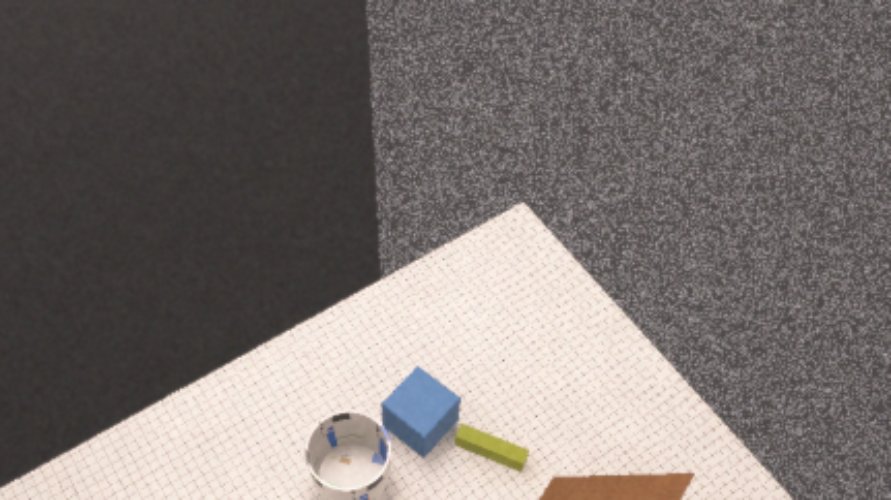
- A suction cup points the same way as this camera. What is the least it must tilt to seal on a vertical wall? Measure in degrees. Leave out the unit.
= 55
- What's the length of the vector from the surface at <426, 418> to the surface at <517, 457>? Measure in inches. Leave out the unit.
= 3.7
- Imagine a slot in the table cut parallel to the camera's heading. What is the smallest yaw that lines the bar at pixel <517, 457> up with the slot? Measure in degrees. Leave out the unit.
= 70
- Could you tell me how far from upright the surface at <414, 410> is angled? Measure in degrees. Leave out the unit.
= 89
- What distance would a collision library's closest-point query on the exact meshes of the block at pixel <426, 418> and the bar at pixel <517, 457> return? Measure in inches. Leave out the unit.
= 0.4
